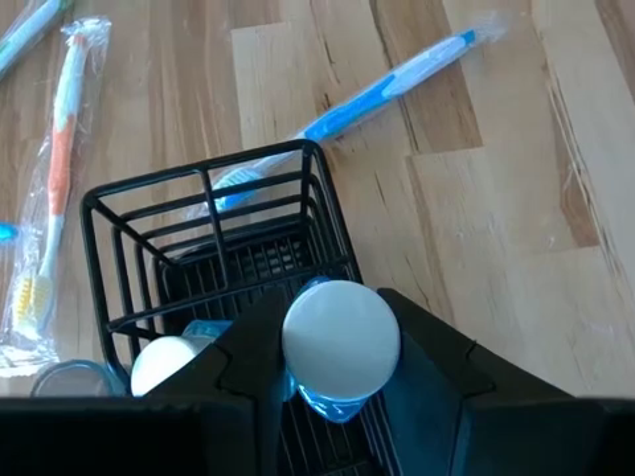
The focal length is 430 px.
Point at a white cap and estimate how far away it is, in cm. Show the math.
Pixel: (340, 324)
Edge pixels: (341, 280), (341, 399)
Apparent size = 399 - 280 = 119 px
Real size ≈ 2.2 cm
Distance from the camera = focal length × real size / apparent size = 430 × 2.2 / 119 = 7.9 cm
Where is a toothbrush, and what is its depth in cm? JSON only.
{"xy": [35, 286], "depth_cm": 21.3}
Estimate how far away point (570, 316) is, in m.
0.210
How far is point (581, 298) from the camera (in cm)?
21.2
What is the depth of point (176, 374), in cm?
6.5
